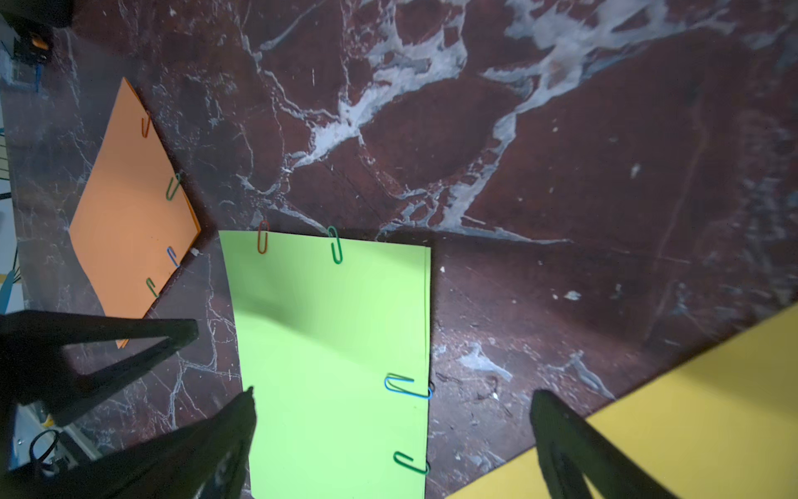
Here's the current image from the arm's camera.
sideways and vertical correction to aim the gripper at the paperclip at (397, 453)? Roughly is fine.

0 cm right; 9 cm down

How far must I translate sideways so my jaws align with the orange sheet at (126, 226)? Roughly is fine.

25 cm left

Which way should I jog the tool to line it up with the green sheet at (331, 324), left or right?

left

tcp to the paperclip at (397, 453) along the approach axis, how far
Roughly is fine.

4 cm

Along the approach axis only, how far from the fingertips to the orange sheet at (126, 226)? Roughly is fine.

18 cm

